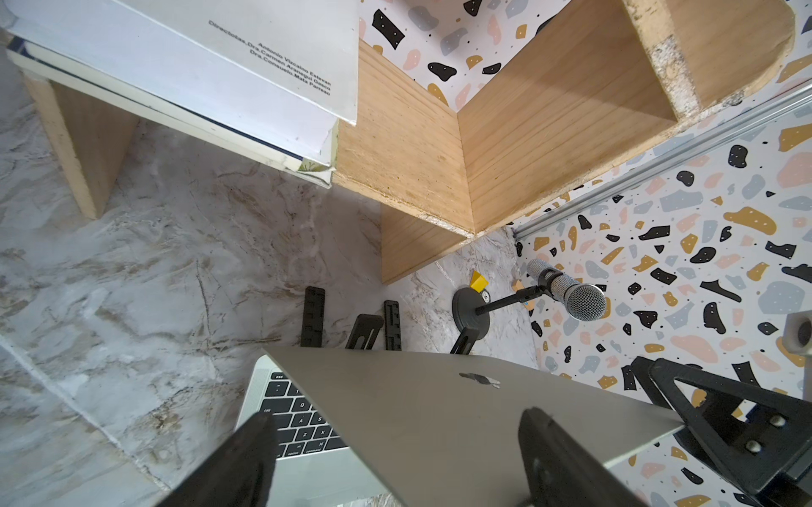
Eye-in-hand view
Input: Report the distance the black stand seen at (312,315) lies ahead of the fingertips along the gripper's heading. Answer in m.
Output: 0.276
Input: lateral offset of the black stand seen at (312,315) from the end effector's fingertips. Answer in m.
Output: left: 0.128
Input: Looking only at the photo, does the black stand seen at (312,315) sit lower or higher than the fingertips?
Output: higher
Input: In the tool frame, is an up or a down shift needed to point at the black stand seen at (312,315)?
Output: down
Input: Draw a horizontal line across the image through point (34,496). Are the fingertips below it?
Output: no
